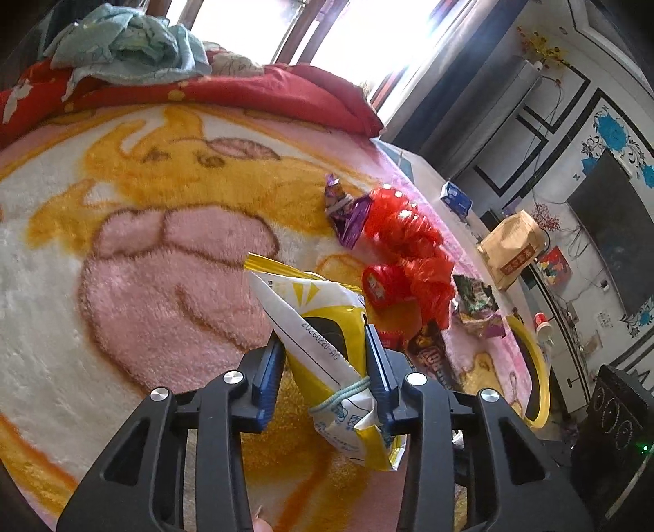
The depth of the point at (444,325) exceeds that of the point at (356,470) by 66 mm.
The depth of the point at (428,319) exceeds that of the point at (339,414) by 80 mm.
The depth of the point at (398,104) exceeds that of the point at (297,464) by 1370 mm.
